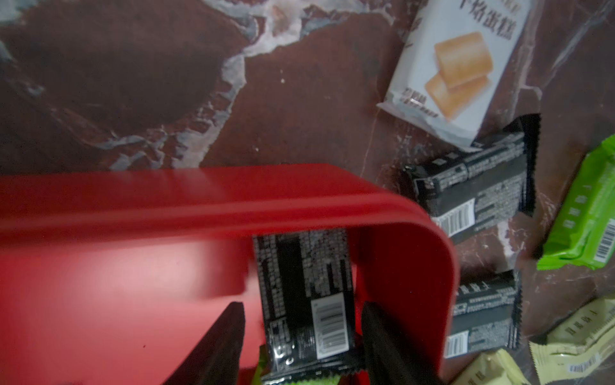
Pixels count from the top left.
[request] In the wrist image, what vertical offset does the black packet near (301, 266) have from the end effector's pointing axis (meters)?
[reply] 0.021 m up
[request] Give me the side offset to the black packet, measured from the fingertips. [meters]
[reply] 0.001 m left
